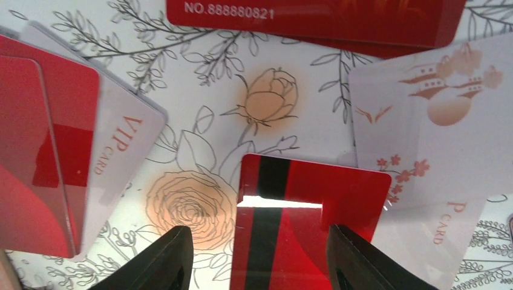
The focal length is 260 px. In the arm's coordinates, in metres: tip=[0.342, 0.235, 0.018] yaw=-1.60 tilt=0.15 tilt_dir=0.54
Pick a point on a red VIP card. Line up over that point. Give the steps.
Red VIP card: pixel (405, 22)
Spot straight below the gripper: (264, 224)
Error right in the picture ≈ 0.042 m
Error up in the picture ≈ 0.072 m
Picture right, in the arm's axes = (cos(yaw), sin(yaw)) = (cos(-1.60), sin(-1.60)) = (-0.029, -1.000)
Picture up, in the arm's axes = (-sin(yaw), cos(yaw)) = (1.000, -0.029)
Move = error right × picture right + error up × picture up = 0.042 × (-0.029, -1.000) + 0.072 × (1.000, -0.029) = (0.071, -0.044) m
New position = tip + move = (0.342, 0.235) + (0.071, -0.044) = (0.413, 0.191) m
Length of the move = √(0.071² + (-0.044)²) = 0.084 m
Lined up to begin with (within 0.02 m)? 0.084 ≥ 0.02, so no
